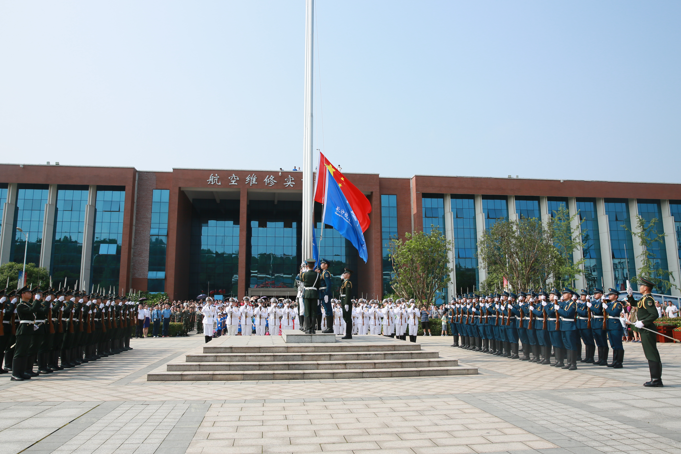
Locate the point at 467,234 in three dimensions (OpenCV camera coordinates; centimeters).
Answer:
(1064, 65, 3925)

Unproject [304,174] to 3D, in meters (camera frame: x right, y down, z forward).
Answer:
(-1.04, -1.51, 13.44)

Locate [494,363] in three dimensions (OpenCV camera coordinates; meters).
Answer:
(3.65, 3.23, 11.19)

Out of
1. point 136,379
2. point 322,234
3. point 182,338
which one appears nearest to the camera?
point 136,379

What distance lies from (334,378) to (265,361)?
1452mm

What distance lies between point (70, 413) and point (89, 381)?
3079 mm

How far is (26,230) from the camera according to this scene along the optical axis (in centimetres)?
3569

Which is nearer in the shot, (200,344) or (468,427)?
(468,427)

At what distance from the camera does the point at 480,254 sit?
3000cm

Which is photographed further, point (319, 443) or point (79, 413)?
point (79, 413)

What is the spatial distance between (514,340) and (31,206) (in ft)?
123

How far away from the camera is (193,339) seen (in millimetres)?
20232

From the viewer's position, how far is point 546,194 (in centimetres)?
3971

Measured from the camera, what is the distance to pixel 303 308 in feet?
35.8

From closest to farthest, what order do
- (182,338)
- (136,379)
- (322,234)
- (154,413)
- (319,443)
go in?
(319,443) < (154,413) < (136,379) < (322,234) < (182,338)

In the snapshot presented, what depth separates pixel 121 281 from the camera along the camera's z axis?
3447 cm

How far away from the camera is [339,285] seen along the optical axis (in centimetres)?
4015

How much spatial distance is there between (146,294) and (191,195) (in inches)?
346

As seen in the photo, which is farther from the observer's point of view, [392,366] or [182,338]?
[182,338]

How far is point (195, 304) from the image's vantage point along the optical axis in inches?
1092

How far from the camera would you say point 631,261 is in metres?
40.3

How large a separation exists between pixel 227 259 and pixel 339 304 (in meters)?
22.6

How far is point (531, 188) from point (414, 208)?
10.3 m
